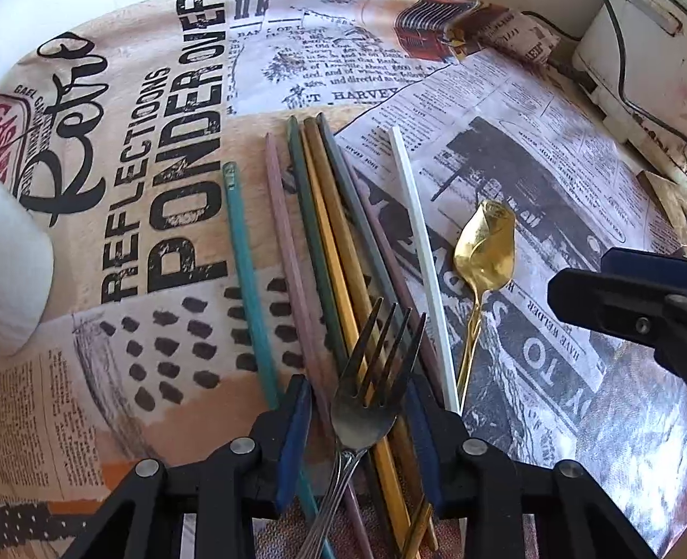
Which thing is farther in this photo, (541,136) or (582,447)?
(541,136)

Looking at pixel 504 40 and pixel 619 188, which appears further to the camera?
pixel 504 40

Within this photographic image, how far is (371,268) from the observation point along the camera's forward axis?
0.143m

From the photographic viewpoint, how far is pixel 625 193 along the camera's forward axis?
20.4cm

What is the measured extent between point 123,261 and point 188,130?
0.301 ft

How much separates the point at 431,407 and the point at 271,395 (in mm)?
62

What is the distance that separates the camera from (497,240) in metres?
0.150

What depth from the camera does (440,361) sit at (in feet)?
0.424

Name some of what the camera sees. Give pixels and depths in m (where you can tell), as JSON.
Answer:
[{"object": "printed tablecloth", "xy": [157, 364], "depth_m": 0.120}, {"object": "dark fork", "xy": [359, 385], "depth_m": 0.122}, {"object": "white appliance", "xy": [678, 67]}]

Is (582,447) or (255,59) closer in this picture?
(582,447)

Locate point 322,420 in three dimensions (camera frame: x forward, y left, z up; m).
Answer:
(0.118, 0.009, -0.054)

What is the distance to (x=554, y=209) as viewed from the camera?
0.176 metres

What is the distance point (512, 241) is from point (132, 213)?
19.9cm

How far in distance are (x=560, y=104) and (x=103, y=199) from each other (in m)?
0.394

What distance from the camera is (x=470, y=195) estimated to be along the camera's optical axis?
0.552 ft

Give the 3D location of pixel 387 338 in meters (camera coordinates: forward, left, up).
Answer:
(0.130, -0.018, -0.024)

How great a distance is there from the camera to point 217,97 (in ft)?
0.612

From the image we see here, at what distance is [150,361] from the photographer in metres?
0.120
